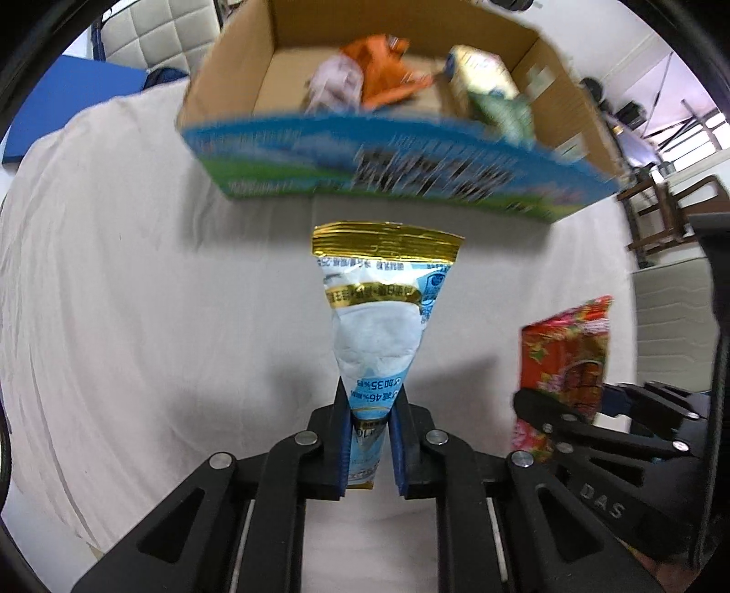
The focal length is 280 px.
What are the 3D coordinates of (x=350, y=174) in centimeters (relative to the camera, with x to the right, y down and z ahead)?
(-1.3, -10.0, 19.2)

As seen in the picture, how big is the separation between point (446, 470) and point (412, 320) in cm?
4.2

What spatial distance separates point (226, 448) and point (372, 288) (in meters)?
0.231

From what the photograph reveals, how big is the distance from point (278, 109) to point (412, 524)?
461 mm

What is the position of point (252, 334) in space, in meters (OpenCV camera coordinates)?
(-0.097, 0.021, 0.222)

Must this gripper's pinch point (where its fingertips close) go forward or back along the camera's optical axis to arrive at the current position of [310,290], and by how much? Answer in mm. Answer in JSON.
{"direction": "forward", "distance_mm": 101}

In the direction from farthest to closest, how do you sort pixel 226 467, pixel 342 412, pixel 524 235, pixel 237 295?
1. pixel 524 235
2. pixel 237 295
3. pixel 342 412
4. pixel 226 467

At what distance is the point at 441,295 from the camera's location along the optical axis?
24.6cm

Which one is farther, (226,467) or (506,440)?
(506,440)

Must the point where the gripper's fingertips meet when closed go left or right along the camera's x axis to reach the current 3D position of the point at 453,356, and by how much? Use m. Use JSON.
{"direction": "right", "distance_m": 0.078}

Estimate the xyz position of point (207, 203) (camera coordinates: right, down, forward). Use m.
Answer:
(-0.155, -0.103, 0.225)

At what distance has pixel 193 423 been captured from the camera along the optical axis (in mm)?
206

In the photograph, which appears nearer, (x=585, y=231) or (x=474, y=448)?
(x=474, y=448)

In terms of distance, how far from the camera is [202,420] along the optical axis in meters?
0.208

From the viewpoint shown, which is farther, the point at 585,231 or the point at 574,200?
the point at 585,231

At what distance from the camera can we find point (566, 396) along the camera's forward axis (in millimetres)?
117

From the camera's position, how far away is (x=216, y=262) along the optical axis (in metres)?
0.223

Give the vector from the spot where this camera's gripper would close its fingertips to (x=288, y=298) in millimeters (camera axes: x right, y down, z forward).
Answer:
(-66, -44, 98)

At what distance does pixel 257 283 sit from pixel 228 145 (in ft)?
0.392

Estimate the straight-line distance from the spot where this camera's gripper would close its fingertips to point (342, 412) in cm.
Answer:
4.2

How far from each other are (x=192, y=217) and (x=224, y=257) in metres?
0.060

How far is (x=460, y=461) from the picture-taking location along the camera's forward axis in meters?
0.066

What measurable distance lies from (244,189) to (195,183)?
0.080 m

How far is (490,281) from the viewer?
0.253 meters

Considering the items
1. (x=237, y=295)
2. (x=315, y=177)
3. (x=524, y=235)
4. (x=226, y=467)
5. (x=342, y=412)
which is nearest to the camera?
(x=226, y=467)

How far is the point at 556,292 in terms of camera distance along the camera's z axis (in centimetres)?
26.4

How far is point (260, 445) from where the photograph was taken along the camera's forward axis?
0.702ft
